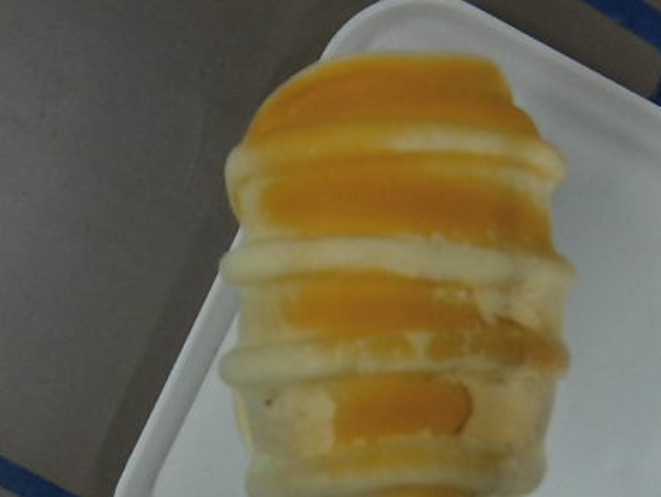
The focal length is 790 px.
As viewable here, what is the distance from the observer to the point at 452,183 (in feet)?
0.47

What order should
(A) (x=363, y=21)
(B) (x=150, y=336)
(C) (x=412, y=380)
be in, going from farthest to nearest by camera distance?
(B) (x=150, y=336) → (A) (x=363, y=21) → (C) (x=412, y=380)

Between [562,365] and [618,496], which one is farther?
[618,496]

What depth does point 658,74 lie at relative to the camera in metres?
0.26

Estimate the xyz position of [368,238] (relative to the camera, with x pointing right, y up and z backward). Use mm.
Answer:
(7, 2, -142)

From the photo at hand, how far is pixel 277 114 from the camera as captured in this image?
0.16 meters

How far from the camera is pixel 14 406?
0.27 m

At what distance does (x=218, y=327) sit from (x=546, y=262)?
0.14 metres

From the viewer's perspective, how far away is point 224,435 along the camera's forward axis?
0.27 m

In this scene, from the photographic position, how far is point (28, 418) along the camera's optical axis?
27.4 cm

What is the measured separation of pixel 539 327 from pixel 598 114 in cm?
13.5

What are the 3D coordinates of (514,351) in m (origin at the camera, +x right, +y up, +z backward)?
(0.033, -0.019, -0.142)

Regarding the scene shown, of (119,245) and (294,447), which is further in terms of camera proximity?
(119,245)

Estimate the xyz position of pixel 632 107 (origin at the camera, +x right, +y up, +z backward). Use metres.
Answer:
(0.097, 0.045, -0.255)

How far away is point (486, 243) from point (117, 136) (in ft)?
0.52

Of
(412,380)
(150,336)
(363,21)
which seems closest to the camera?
(412,380)

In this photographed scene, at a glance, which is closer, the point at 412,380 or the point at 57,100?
the point at 412,380

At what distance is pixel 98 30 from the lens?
0.26 m

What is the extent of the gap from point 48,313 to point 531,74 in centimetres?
17.8

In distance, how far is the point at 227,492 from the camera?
10.83 inches

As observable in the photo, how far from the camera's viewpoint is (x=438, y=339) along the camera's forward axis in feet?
0.45

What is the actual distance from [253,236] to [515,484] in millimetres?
67

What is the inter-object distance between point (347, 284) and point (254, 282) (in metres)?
0.02
